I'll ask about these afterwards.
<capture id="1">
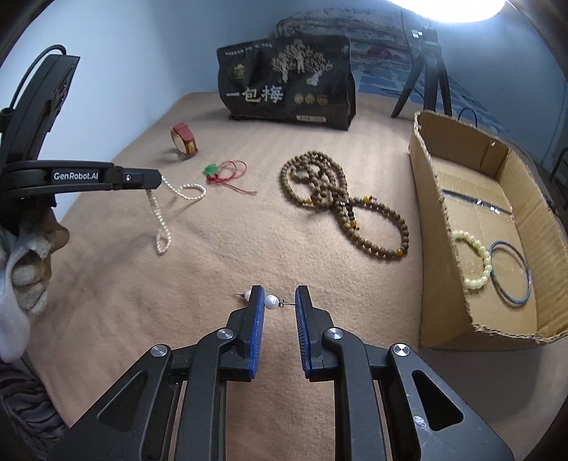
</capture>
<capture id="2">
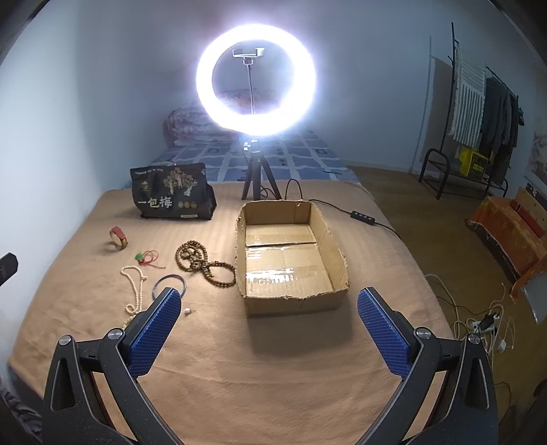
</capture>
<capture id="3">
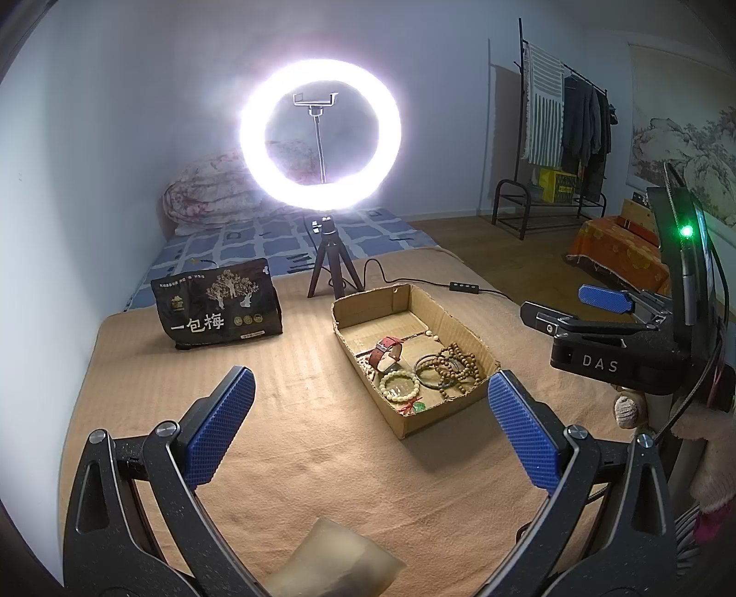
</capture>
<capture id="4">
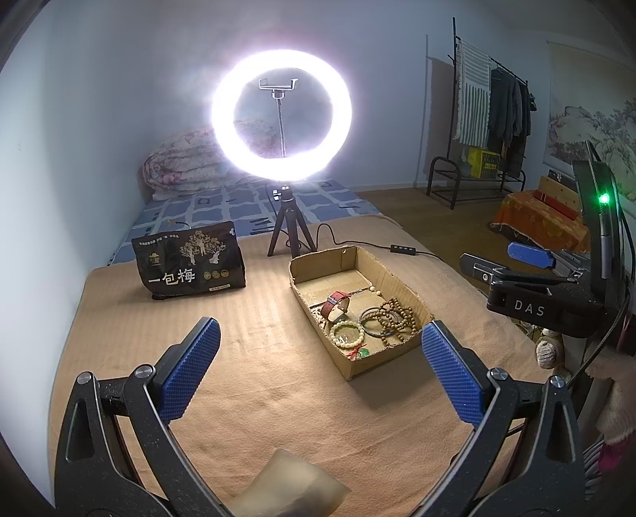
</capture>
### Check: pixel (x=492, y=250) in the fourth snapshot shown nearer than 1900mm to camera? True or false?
true

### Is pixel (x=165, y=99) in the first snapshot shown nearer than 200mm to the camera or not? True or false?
false

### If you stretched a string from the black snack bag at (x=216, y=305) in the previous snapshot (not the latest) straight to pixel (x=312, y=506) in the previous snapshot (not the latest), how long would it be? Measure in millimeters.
367mm

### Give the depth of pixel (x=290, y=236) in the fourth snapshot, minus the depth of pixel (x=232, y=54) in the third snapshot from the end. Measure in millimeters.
192mm

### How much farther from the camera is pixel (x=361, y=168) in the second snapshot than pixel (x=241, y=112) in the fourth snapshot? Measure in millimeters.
531mm

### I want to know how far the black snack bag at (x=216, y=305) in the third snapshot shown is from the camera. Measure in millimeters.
456mm

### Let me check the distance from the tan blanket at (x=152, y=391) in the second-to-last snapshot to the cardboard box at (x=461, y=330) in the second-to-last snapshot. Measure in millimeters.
540mm

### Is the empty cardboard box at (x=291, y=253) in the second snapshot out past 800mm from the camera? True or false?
false

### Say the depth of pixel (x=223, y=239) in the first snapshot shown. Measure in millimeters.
195mm

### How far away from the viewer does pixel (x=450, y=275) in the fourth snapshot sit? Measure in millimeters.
544mm

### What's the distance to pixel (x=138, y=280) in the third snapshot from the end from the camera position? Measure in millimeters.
361mm

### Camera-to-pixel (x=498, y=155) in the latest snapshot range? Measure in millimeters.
1779mm

